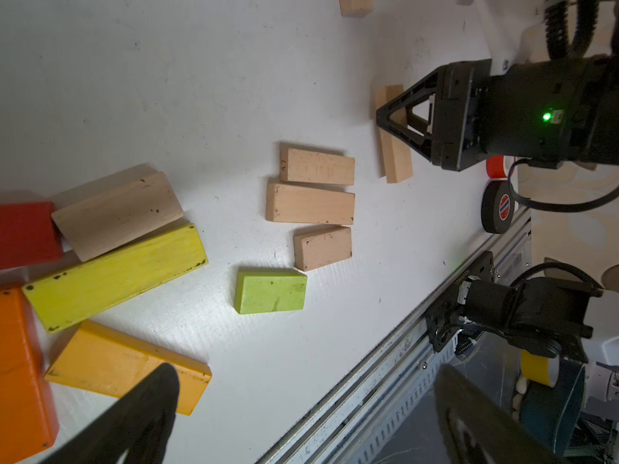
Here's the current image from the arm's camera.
From where this photo was taken, how far away is the black tape roll at (498, 207)? Tell me briefly. About 0.434m from the camera.
How far is the yellow plank at (113, 277) from the black tape roll at (498, 207)? Tell me briefly. Approximately 0.519m.
In terms of distance to the camera, which is greater: the yellow plank at (113, 277) or pixel (357, 237)? Tell me briefly. Pixel (357, 237) is more distant.
